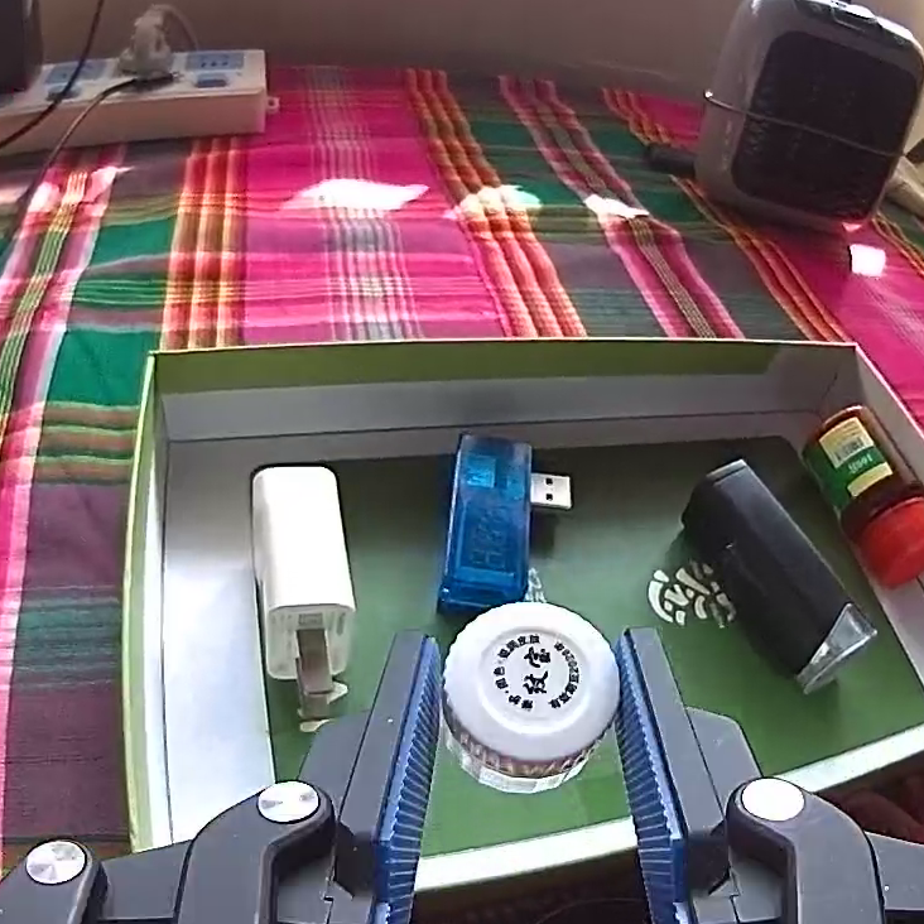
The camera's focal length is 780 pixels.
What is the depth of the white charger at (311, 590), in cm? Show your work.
Actual size ≈ 2.0 cm
Endpoints: (259, 596), (351, 587)
Size in pixels = sqrt((351 - 259)^2 + (596 - 587)^2) = 92 px
Distance from the camera = focal length * actual size / size in pixels = 780 * 2.0 / 92 = 17.0 cm
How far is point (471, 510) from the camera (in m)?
0.206
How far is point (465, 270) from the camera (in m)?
0.314
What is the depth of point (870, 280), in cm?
40.0
